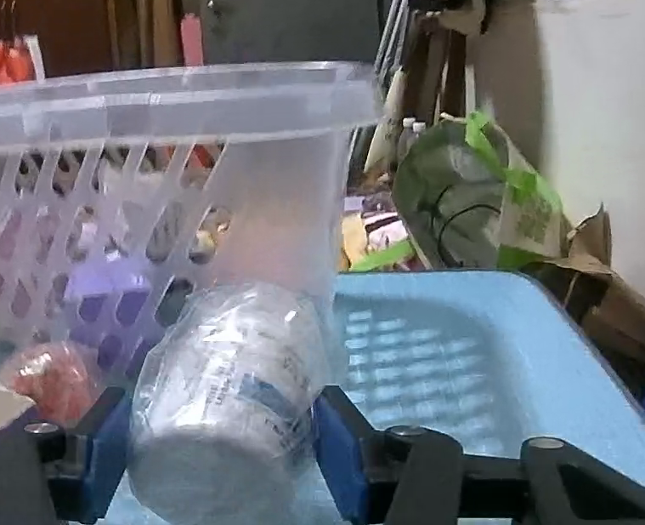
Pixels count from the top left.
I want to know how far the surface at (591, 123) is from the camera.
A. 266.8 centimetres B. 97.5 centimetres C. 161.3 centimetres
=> B
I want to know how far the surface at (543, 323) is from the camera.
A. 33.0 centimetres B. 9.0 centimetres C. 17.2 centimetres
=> A
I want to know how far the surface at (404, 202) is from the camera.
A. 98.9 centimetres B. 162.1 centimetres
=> A
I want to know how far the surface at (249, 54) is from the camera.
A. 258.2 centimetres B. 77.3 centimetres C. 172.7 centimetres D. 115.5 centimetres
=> A
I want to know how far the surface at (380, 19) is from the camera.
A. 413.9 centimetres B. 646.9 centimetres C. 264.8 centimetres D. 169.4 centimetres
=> C
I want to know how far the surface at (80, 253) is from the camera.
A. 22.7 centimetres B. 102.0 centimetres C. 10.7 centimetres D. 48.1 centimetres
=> A
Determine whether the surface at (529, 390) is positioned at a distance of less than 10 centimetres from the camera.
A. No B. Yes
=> A
